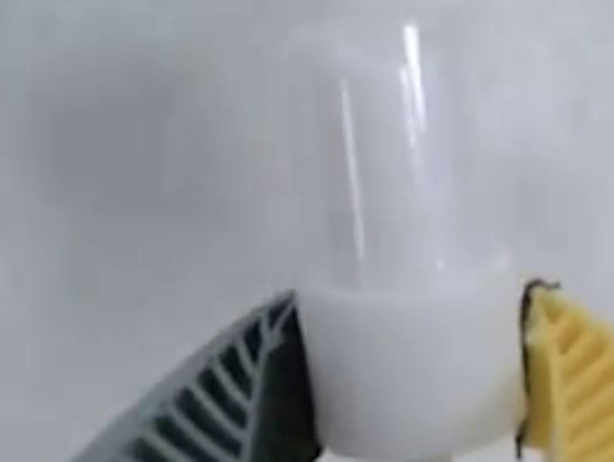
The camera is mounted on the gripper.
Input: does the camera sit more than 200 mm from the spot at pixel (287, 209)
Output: No.
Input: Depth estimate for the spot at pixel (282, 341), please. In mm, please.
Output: Estimated at 119 mm.
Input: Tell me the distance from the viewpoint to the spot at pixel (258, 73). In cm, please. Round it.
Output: About 14 cm.
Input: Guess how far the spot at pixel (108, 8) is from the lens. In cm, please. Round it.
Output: The camera is 14 cm from the spot at pixel (108, 8).
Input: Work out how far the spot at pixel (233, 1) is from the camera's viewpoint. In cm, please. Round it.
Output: Somewhere near 14 cm.
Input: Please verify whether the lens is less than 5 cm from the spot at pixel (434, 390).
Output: No.
